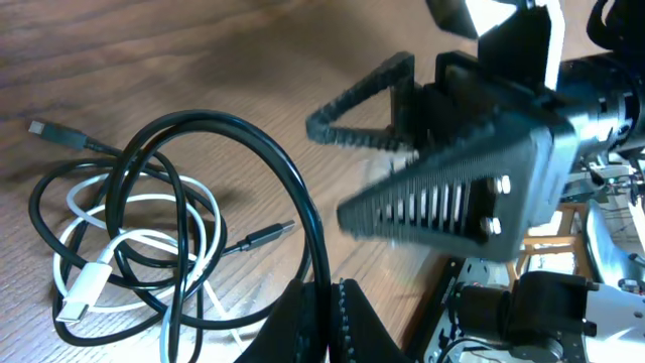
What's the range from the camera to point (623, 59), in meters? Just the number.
0.163
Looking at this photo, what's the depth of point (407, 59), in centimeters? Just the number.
20.5
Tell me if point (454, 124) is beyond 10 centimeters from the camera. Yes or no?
Yes
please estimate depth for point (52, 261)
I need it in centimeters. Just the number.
19.5
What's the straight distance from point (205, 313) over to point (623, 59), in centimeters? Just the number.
30.3
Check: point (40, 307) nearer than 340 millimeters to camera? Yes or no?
Yes
